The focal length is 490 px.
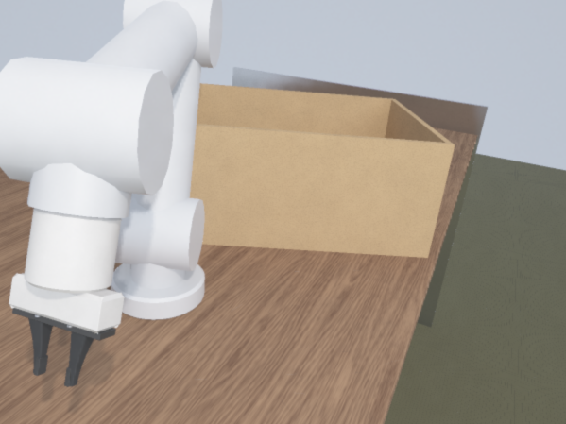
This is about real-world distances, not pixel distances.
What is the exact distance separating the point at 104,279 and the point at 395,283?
0.549 metres

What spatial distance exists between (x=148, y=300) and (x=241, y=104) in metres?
0.646

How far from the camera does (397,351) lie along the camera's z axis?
2.187 feet

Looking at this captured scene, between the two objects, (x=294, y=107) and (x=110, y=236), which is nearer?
(x=110, y=236)

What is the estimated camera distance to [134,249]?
2.132ft

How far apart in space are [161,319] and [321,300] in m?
0.244

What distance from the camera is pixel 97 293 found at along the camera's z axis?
39.5cm

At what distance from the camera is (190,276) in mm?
725

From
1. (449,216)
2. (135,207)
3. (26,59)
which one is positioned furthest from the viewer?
(449,216)

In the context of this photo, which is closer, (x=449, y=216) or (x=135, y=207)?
(x=135, y=207)

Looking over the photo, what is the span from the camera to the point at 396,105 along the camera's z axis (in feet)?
3.768

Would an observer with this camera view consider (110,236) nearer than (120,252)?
Yes

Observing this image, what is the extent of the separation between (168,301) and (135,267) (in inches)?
2.71

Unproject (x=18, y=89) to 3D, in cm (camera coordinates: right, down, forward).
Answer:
(-19.5, -9.0, 35.7)

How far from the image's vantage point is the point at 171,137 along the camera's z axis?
1.471 ft

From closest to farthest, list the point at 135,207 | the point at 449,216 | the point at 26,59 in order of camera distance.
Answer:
1. the point at 26,59
2. the point at 135,207
3. the point at 449,216

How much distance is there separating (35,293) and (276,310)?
386 mm

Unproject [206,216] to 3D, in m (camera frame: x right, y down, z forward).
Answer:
(-0.137, 0.008, 0.871)

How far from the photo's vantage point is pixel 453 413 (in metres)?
1.793

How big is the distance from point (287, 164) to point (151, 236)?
0.951 feet

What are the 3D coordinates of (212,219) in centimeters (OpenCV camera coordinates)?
(-12.7, 1.3, 87.4)

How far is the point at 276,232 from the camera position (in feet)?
2.922

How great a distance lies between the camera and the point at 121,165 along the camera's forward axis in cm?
36.4
